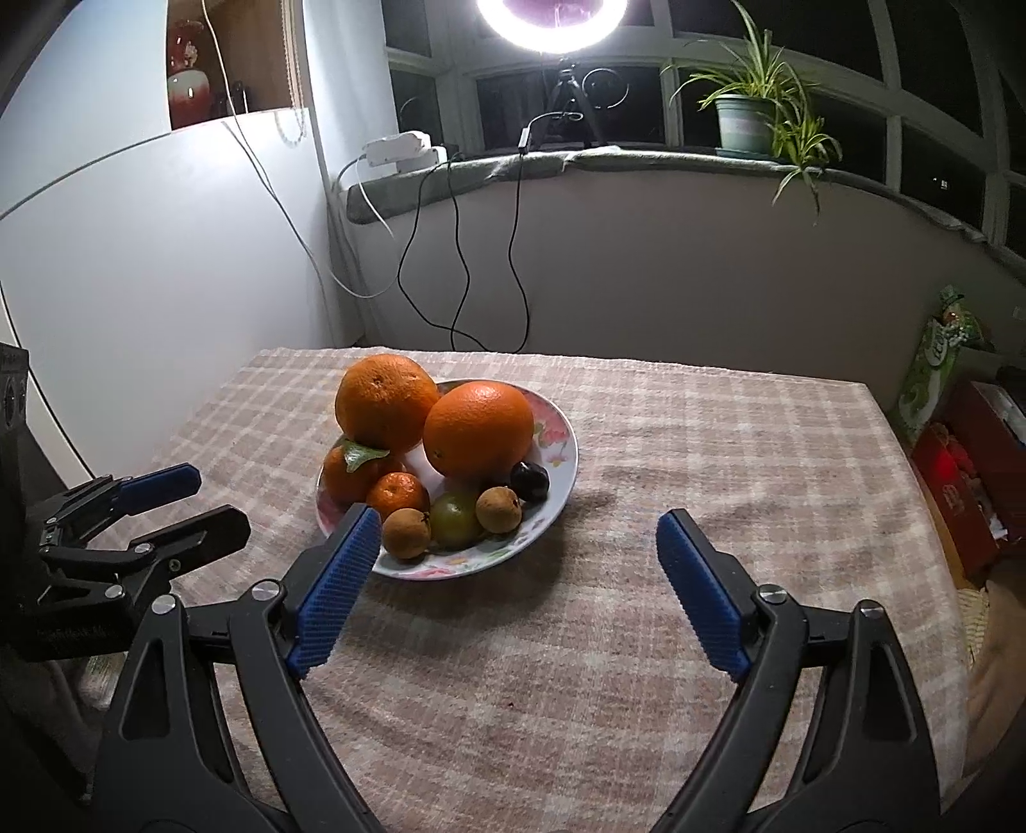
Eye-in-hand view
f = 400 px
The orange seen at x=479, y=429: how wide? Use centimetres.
6.7 cm

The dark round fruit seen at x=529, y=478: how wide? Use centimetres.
2.3 cm

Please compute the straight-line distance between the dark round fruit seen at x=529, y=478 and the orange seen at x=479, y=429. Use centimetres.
4.0 cm

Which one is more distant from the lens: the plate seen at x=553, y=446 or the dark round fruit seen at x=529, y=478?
the plate

